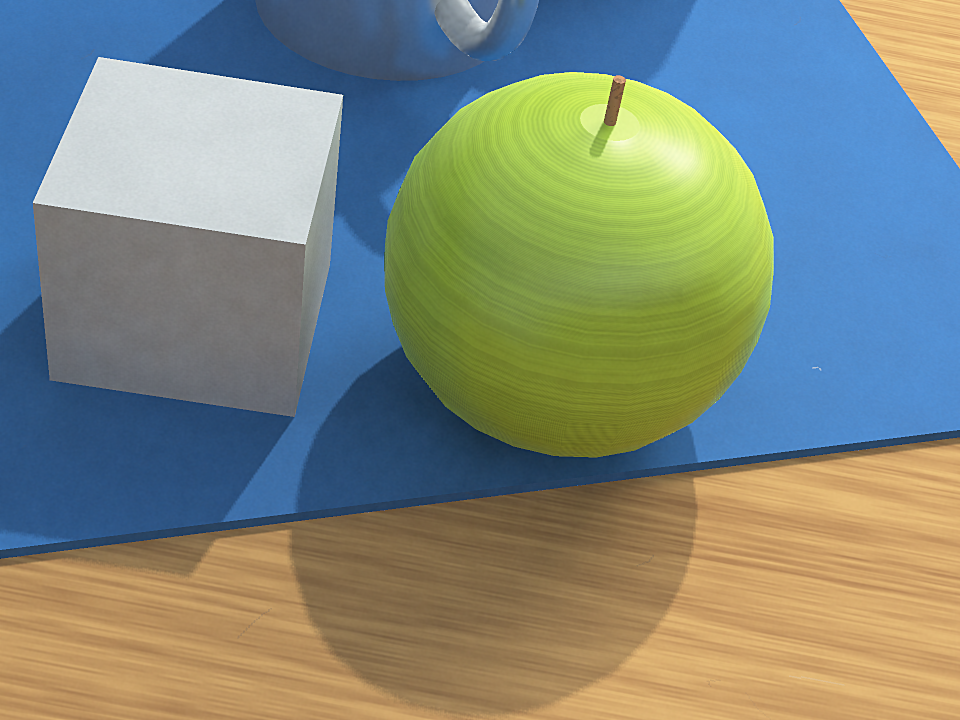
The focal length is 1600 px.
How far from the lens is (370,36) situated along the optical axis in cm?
43.1

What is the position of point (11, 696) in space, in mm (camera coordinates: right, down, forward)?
(-87, 63, 296)

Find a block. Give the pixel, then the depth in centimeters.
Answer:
(188, 235), 31.5 centimeters

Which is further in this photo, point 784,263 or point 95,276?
point 784,263

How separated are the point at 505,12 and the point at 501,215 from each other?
0.353ft

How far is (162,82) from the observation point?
1.131 ft

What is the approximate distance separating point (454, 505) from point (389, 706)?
5.2 centimetres

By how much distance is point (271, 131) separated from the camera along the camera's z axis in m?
0.338

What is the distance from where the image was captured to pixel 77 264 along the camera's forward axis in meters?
0.323

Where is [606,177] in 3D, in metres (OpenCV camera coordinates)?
(0.024, -0.035, 0.303)

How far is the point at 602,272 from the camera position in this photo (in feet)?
0.980

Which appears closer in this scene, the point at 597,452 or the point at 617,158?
the point at 617,158

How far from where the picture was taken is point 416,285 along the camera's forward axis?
31.6 centimetres

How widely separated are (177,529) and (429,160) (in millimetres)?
91

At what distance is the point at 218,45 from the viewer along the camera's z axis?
0.442m

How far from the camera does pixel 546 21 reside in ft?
1.546

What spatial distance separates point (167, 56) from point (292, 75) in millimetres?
34

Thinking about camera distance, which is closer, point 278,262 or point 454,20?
point 278,262
